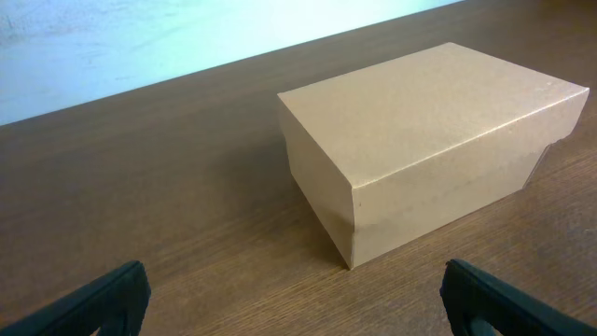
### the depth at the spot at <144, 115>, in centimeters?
~47.7 cm

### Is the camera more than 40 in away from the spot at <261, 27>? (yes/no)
no

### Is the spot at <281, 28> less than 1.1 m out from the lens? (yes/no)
yes

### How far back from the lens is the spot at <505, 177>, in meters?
~0.263 m

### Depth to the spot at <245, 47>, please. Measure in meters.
~0.590 m

